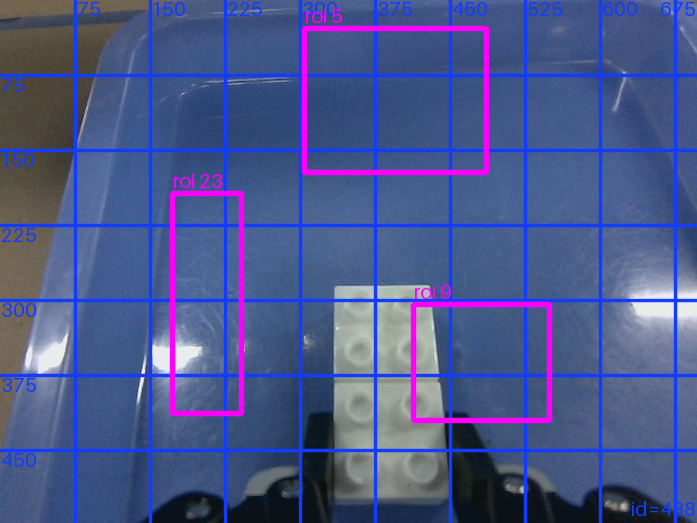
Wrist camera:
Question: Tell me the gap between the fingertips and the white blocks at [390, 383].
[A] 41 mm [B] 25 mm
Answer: B

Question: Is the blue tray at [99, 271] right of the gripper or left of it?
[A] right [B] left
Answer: B

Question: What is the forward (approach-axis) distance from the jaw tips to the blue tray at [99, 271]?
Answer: 12 mm

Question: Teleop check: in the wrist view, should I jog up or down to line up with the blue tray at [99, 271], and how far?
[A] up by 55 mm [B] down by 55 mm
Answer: A

